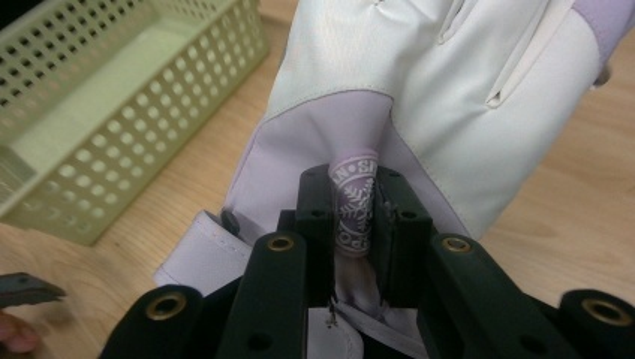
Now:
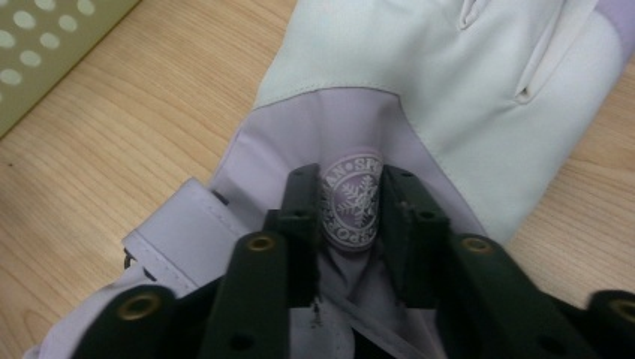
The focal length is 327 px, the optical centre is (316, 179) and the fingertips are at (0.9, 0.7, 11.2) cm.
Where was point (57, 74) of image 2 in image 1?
[148, 178]
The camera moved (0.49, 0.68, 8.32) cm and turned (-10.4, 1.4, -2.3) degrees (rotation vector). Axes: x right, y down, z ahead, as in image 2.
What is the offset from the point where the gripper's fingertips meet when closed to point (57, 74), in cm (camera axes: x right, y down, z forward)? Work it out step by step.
In image 1: (148, 178)
Lens distortion: small
Without the rotation = (148, 178) rotated by (10.4, -1.4, 2.3) degrees = (136, 110)
Parallax in x = 136 - 57 = 79 px
Pixels from centre = 136 - 316 = -180 px
Depth = (focal length * move right - pixels from centre * move ahead) / parallax = (327 * 0.49 - (-180) * 8.32) / 79 = (160.23 - (-1497.6)) / 79 = 1657.83 / 79 = 21.0 cm
Right of the camera ~ -16.9 cm
Down from the camera ~ -6.8 cm
From the fingertips = (right, down, depth) - fingertips = (-16.9, -6.8, 21.0) - (0.9, 0.7, 11.2) = (-17.8, -7.5, 9.8) cm
Between the fingers? no
